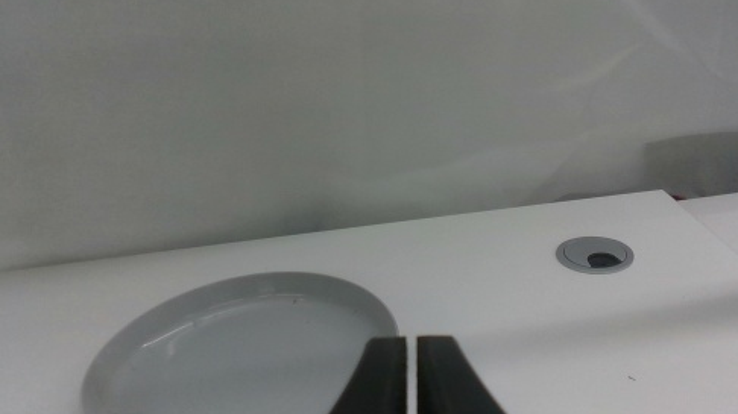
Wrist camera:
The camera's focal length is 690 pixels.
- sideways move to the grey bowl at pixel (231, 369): left: 10.5 cm
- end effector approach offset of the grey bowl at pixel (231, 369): 26.5 cm
